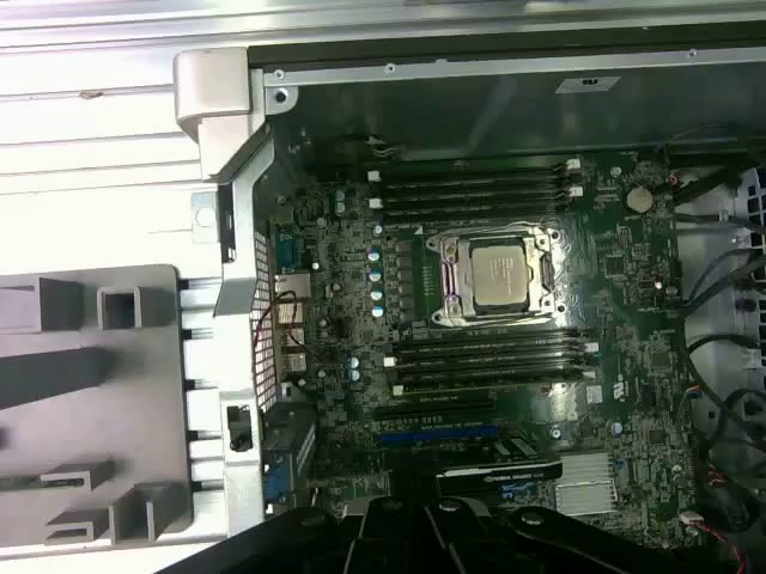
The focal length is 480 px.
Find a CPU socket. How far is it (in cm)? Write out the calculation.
Position in the image: (498, 272)
Edges: (441, 278), (554, 271)
Span in the image = sqrt((554 - 441)**2 + (278 - 271)**2) = 113 px
Actual span ~ 8.5 cm
Distance from the camera = focal length * actual span / span in the image = 480 * 8.5 / 113 = 36.1 cm
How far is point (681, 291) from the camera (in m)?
0.36
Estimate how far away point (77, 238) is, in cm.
37.3
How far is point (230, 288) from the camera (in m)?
0.22
